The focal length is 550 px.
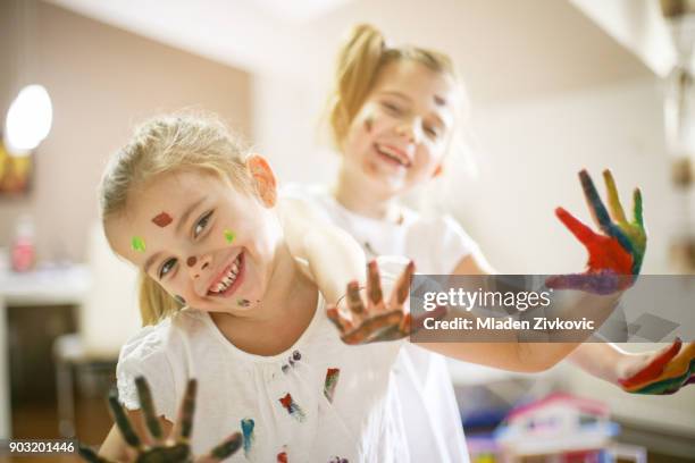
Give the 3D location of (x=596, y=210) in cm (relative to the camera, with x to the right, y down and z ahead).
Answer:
(21, -2, 46)

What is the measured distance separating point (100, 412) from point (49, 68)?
1.38m

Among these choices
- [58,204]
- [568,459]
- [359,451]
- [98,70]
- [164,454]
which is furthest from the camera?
[58,204]

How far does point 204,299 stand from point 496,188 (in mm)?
1496

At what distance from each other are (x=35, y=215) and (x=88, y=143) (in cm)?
104

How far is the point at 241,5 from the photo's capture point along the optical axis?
36.1 inches

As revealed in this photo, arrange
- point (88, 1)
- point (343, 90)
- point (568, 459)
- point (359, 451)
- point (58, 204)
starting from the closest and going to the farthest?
point (359, 451)
point (343, 90)
point (88, 1)
point (568, 459)
point (58, 204)

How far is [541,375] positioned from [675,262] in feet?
3.24

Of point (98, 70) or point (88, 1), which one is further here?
point (98, 70)

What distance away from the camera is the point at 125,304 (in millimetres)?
2021

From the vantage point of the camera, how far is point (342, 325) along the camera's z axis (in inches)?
16.3

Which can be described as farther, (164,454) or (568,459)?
(568,459)

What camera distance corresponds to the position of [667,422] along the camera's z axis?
176 centimetres

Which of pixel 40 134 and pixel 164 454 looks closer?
pixel 164 454

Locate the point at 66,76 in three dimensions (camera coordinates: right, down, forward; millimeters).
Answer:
(-803, -443, 1584)

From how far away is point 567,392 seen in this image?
201 centimetres

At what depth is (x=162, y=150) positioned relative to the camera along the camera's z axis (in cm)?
47

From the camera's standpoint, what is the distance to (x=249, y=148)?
543mm

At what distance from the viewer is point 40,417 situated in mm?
2357

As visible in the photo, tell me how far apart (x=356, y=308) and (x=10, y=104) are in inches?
24.6

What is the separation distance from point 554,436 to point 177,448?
1.23 m

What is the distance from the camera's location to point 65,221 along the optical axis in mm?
2771

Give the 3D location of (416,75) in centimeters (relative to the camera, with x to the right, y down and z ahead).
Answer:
(8, -17, 62)
